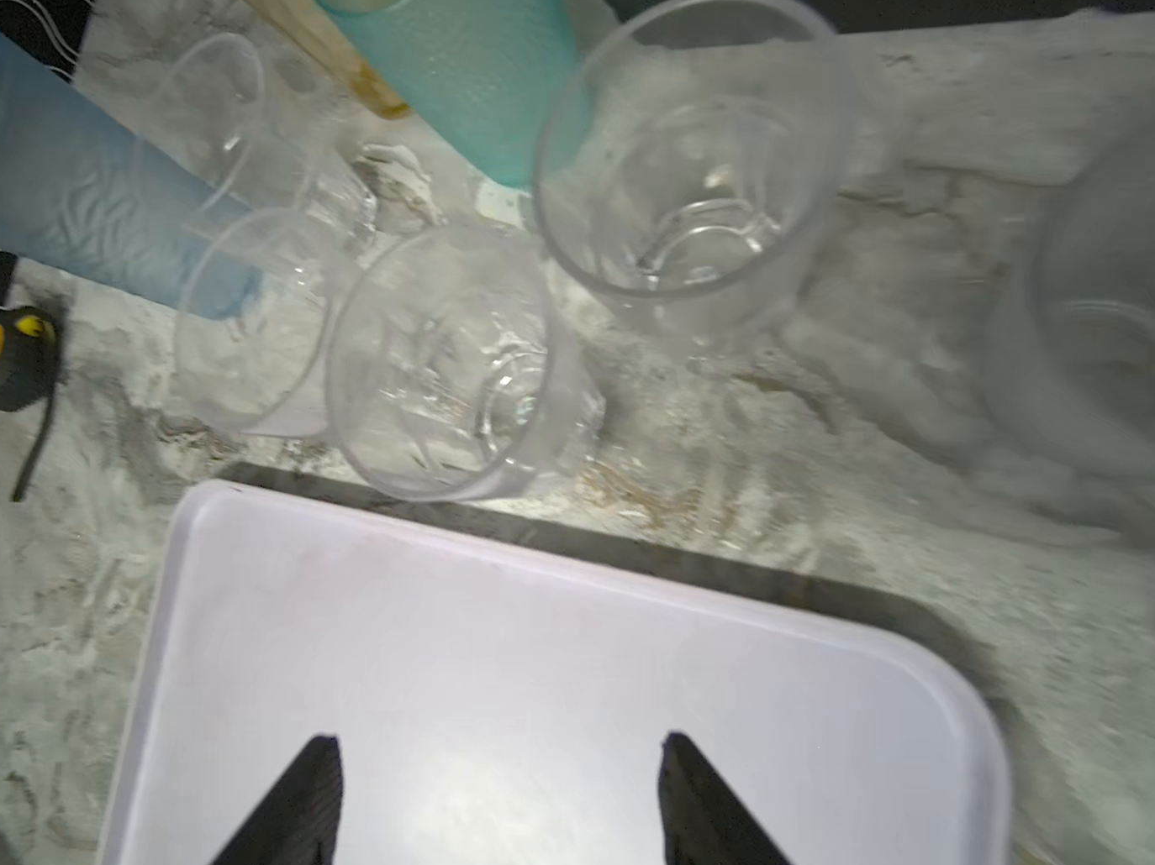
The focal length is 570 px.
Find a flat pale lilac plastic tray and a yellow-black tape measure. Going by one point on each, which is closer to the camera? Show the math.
Flat pale lilac plastic tray: pixel (592, 621), depth ≈ 22.7 cm
Yellow-black tape measure: pixel (7, 358), depth ≈ 40.5 cm
Comparison: 22.7 < 40.5
Closer to the camera: flat pale lilac plastic tray
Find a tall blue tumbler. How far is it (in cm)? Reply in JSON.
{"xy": [69, 192], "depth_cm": 28.0}
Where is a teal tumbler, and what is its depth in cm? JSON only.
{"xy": [470, 51], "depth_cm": 19.6}
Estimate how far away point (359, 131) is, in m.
0.33
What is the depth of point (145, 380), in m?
0.37
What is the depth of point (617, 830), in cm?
21.1
